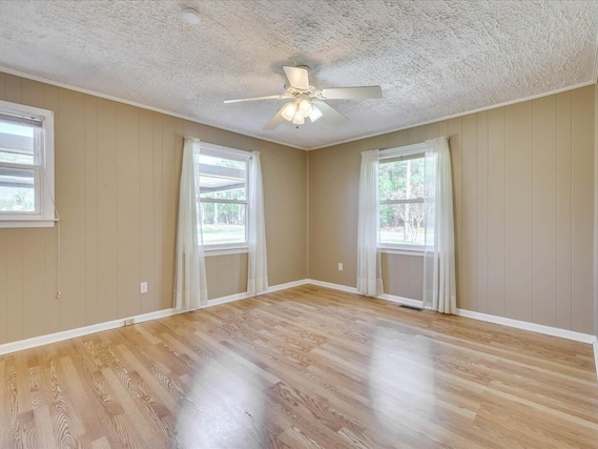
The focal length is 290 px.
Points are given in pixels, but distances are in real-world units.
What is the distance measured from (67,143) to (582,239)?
17.2ft

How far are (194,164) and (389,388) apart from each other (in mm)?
3283

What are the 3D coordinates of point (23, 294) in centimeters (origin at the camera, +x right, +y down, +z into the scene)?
(-260, 66, 261)

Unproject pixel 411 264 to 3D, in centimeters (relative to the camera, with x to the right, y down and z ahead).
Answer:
(161, 57, 425)

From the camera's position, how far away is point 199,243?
3783mm

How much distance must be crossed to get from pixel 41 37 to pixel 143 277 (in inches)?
95.9

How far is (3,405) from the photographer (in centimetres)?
181

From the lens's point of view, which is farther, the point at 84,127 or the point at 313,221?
the point at 313,221

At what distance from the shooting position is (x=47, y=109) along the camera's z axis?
8.91 ft

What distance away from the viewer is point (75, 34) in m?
2.03

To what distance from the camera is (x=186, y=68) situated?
2.55 meters

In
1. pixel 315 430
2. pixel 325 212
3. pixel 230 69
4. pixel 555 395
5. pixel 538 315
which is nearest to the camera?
pixel 315 430

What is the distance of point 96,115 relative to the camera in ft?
9.92

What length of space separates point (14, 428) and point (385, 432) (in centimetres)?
216

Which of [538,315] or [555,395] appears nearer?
[555,395]

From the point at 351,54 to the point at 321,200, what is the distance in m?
3.16

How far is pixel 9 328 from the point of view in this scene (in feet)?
8.34

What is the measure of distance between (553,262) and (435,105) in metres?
2.11

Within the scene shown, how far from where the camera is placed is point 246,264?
178 inches

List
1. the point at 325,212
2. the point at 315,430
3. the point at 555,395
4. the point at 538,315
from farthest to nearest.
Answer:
the point at 325,212, the point at 538,315, the point at 555,395, the point at 315,430

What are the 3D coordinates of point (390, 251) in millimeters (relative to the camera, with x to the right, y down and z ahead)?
(1373, 413, 4461)

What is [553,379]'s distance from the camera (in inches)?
90.3

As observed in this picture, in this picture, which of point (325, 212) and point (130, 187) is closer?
point (130, 187)
